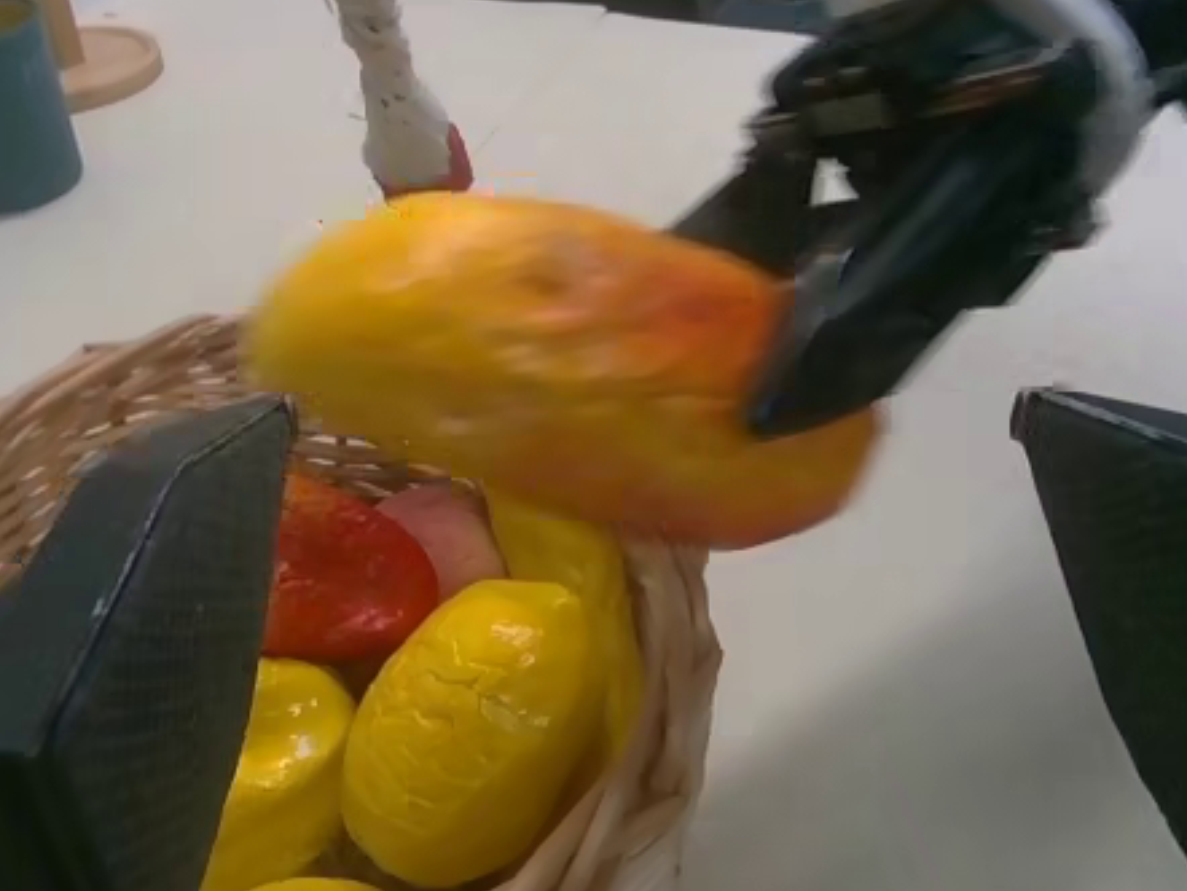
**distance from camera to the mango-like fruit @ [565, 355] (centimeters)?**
It's 15 cm away.

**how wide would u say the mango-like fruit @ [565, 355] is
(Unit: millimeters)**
About 45 mm, judging by the image.

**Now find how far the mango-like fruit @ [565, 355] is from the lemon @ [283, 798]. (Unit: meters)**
roughly 0.15 m

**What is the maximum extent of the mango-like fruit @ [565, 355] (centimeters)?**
Approximately 10 cm.

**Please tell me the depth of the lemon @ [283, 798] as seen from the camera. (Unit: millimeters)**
245 mm, roughly.

